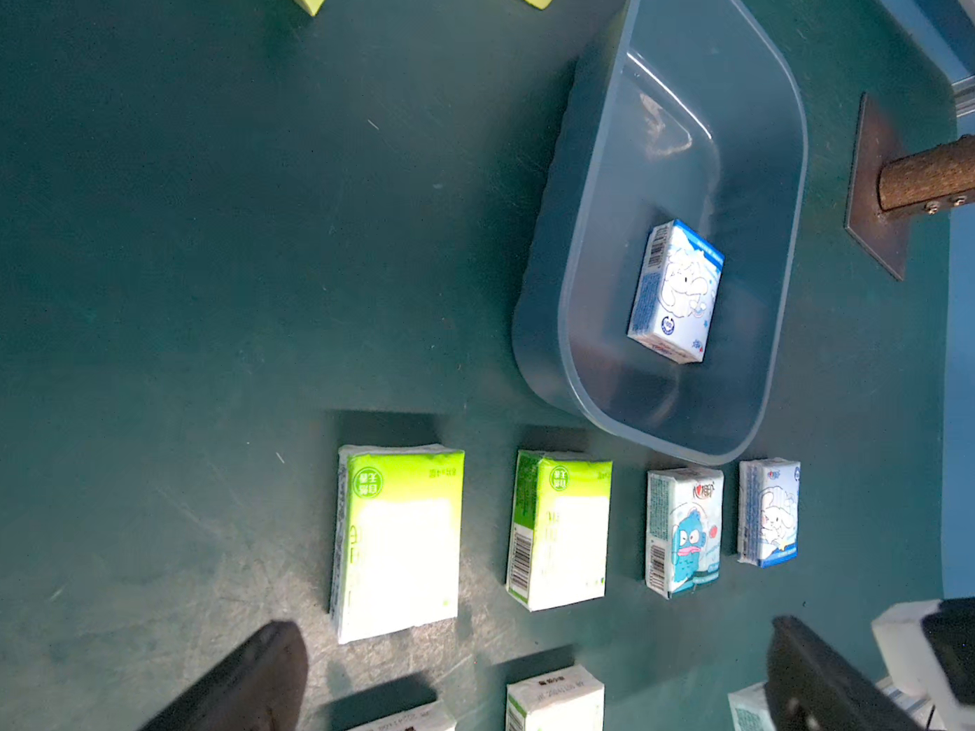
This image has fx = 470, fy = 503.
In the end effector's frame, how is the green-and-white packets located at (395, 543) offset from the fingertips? 59 mm left, 68 mm down and 79 mm forward
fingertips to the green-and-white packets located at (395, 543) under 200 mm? yes
